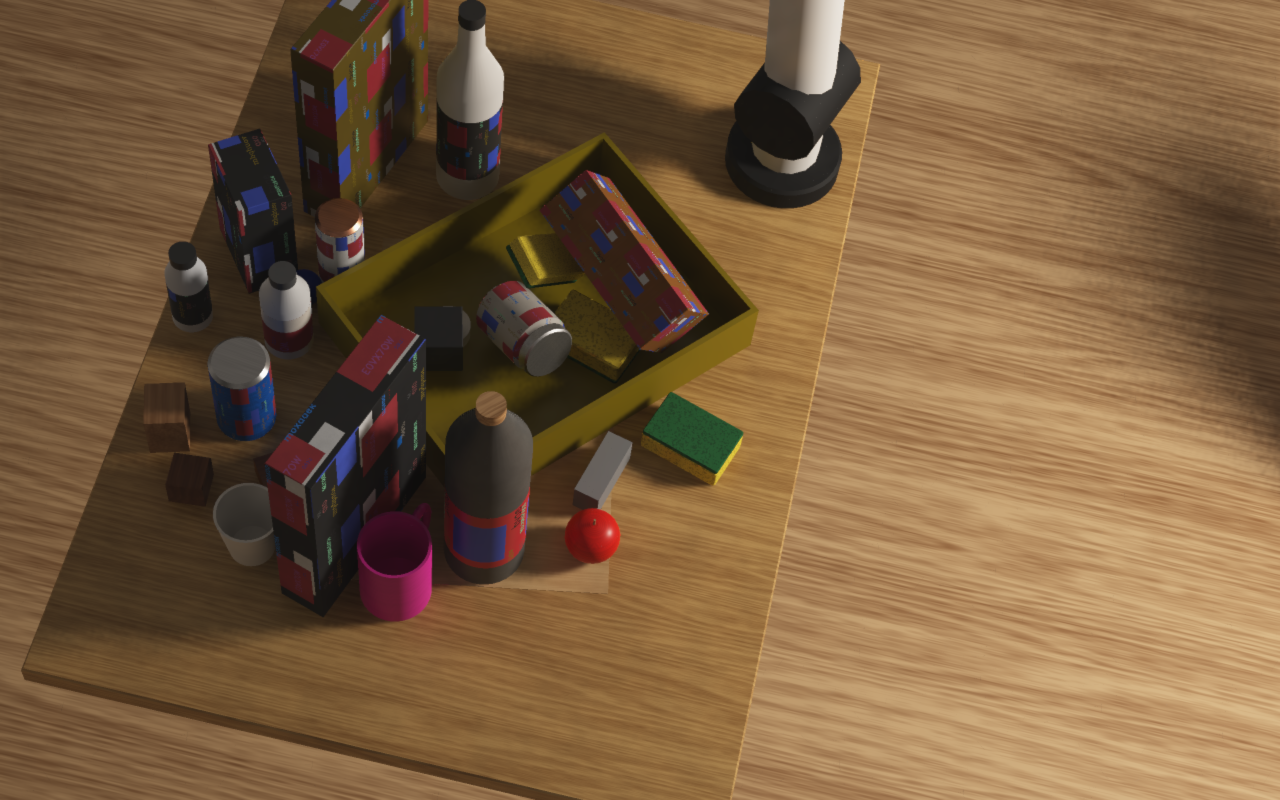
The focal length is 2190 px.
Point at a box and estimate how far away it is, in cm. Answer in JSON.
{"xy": [252, 206], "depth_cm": 239.4}
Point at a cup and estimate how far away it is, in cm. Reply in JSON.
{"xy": [246, 523], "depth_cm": 237.1}
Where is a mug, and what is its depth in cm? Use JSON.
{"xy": [396, 555], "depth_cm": 236.6}
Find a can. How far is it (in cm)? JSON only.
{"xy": [242, 388], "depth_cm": 233.1}
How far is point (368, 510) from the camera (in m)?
2.289
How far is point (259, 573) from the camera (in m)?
2.353
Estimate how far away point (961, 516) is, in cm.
353.0
